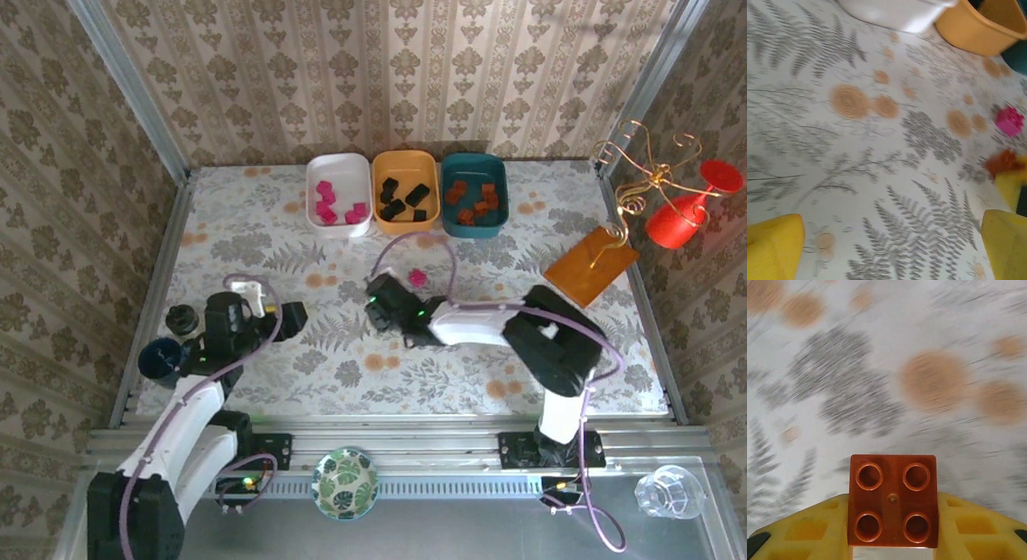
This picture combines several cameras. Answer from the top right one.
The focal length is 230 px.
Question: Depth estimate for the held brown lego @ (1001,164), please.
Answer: Approximately 233mm

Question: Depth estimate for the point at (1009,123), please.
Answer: Approximately 322mm

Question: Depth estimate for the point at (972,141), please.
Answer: Approximately 294mm

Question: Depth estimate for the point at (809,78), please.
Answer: Approximately 219mm

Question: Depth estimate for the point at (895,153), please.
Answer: Approximately 231mm

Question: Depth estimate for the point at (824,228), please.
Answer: Approximately 173mm

